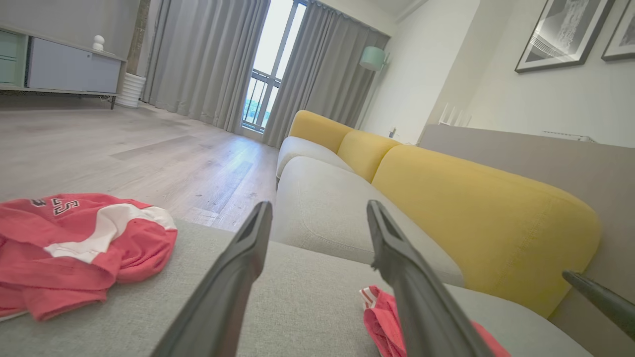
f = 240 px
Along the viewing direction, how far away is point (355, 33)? About 3.36 m
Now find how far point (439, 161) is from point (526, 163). About 0.35 m
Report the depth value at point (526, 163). About 1.03 m
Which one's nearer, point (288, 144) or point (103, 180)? Point (103, 180)
